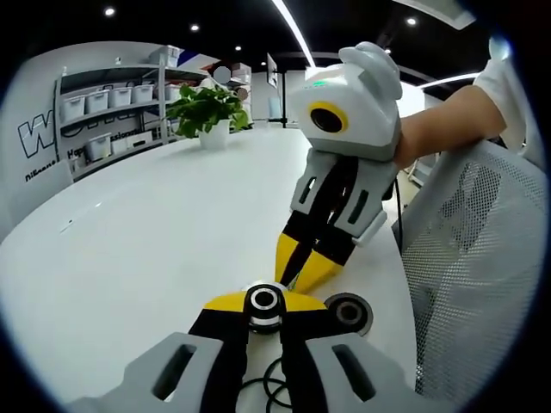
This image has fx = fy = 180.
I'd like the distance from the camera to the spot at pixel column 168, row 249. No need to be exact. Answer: Approximately 191 mm
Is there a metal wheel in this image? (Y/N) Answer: Y
